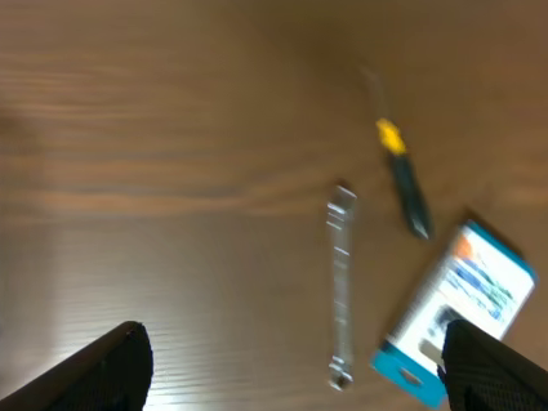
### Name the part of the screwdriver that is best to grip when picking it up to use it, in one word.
Handle

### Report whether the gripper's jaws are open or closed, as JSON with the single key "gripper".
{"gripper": "open"}

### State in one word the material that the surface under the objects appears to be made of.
Wood

### How far from the camera would you say the blue-and-white box at pixel 460,308 is in millimeters? No need to be exact. Just the number.
342

